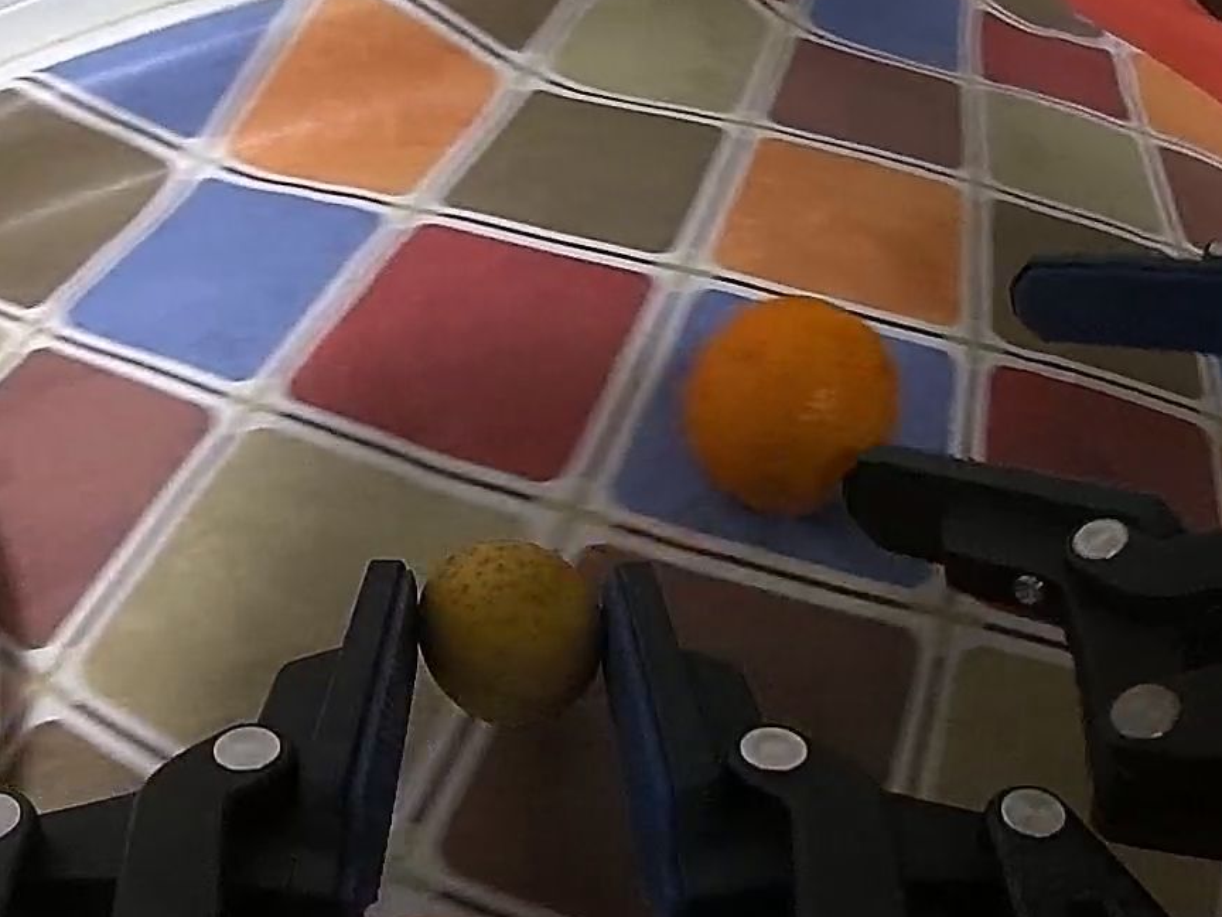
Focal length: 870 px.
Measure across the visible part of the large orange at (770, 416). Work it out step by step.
Real span ~ 4.1 cm
Edges: (710, 486), (857, 317)
Span in pixels = sqrt((857 - 710)**2 + (486 - 317)**2) = 224 px
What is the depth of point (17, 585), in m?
0.157
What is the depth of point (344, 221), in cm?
23.4
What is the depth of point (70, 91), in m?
0.228
